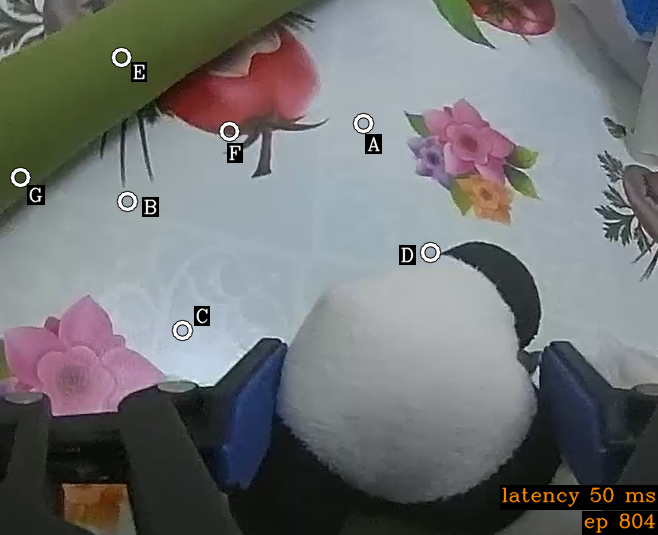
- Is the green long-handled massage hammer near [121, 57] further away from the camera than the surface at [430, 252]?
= no
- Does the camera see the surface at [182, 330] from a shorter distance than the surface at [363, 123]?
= yes
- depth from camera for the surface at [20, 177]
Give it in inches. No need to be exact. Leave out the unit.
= 7
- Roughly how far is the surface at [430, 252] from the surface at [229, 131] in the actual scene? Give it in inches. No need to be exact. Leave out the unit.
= 3
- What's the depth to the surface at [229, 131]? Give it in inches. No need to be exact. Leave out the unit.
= 9
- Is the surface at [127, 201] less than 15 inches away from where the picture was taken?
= yes
